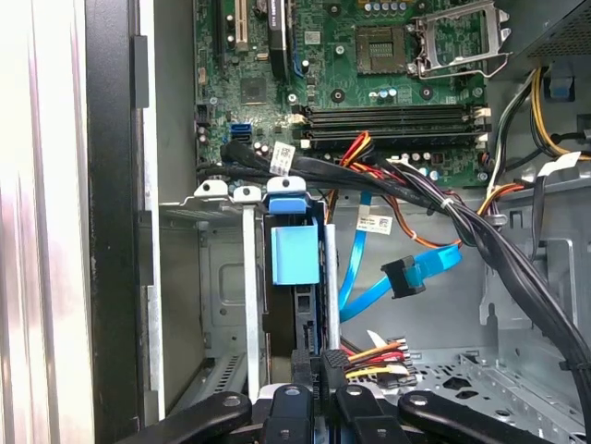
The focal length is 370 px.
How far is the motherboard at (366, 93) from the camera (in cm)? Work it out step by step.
Real size ≈ 24.4 cm
Endpoints: (196, 93), (485, 93)
Size in the image = 485 − 196 = 289 px
Distance from the camera = focal length × real size / size in the image = 370 × 24.4 / 289 = 31.2 cm
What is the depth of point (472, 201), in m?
0.31
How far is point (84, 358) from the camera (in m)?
0.32
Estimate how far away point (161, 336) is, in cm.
15.5
